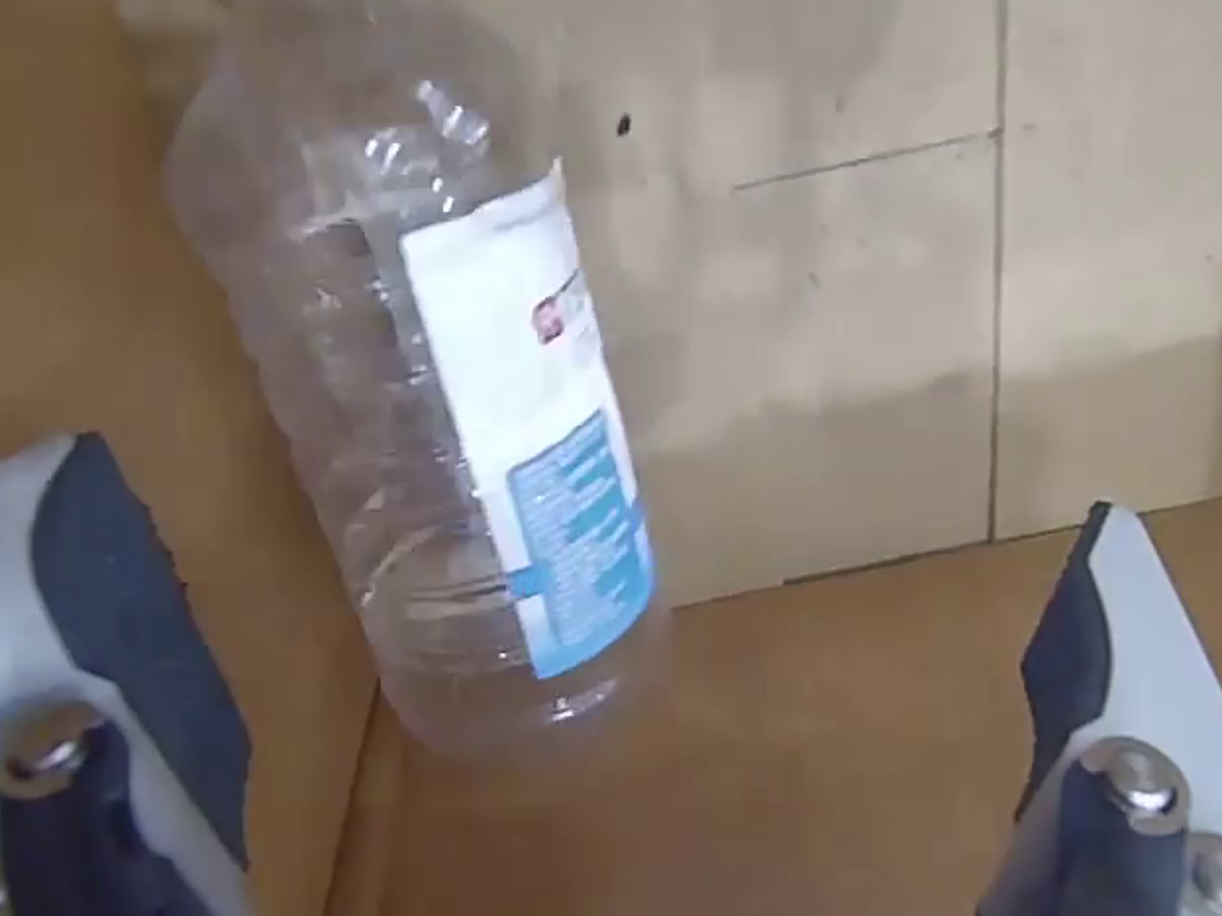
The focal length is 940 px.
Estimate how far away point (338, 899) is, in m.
0.199
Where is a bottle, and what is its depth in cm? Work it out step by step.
Pixel: (363, 187)
Edge pixels: (238, 324), (562, 182)
Apparent size = √((562 - 238)² + (324 - 182)²) = 354 px
True size ≈ 6.0 cm
Distance = focal length · true size / apparent size = 940 · 6.0 / 354 = 15.9 cm
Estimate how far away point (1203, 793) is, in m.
0.087
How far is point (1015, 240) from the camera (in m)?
0.219
